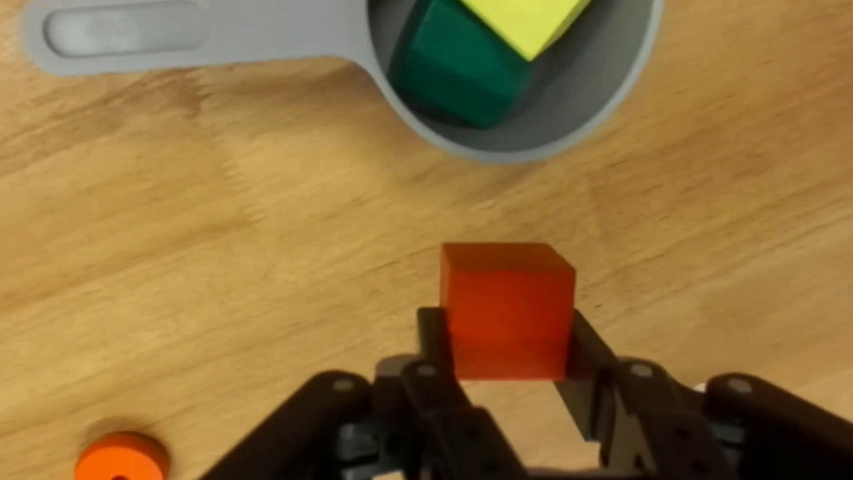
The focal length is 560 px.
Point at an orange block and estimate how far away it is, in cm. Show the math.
Position in the image: (507, 281)
Edges: (446, 310), (572, 312)
Apparent size = sqrt((572 - 446)^2 + (312 - 310)^2) = 126 px
Physical size: about 3.4 cm
Depth = focal length * physical size / apparent size = 560 * 3.4 / 126 = 15.1 cm
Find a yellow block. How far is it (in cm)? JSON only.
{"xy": [532, 21], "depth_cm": 16.0}
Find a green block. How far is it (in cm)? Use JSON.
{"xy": [459, 74], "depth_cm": 17.5}
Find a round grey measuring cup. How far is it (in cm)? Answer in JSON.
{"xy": [91, 37], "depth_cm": 14.3}
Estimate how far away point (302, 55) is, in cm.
14.8
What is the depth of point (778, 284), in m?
0.272
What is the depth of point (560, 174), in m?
0.235
